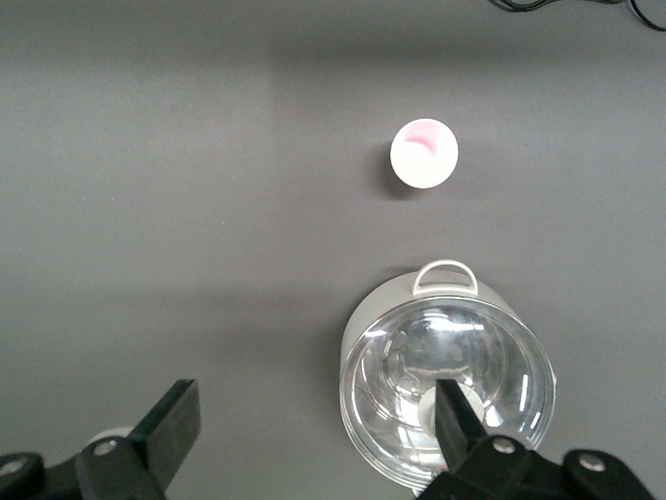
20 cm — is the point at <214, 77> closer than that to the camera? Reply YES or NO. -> NO.
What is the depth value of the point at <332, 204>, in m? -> Approximately 0.55 m.
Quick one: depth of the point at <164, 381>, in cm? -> Approximately 62 cm.
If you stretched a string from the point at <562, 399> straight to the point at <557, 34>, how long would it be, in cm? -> Approximately 50 cm.
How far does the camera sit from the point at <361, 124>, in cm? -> Approximately 53 cm.
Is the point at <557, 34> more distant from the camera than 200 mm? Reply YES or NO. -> YES.
